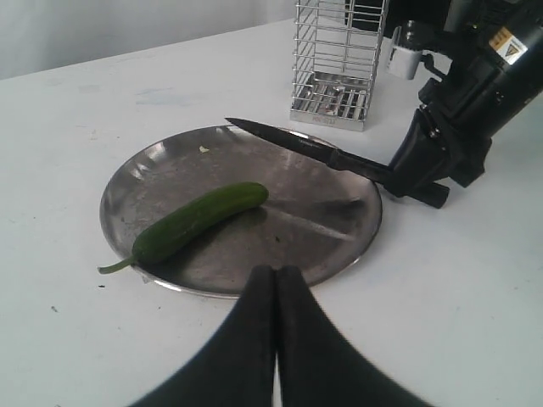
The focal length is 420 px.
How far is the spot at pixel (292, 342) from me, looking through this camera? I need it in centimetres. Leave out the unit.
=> 7.8
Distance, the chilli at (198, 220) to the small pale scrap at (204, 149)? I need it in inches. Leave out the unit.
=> 4.9
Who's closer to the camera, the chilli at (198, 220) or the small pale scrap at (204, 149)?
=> chilli
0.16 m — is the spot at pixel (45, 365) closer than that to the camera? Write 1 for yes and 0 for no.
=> 0
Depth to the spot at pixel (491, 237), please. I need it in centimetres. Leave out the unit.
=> 37.5
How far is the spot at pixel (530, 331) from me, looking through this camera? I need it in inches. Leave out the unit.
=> 11.5
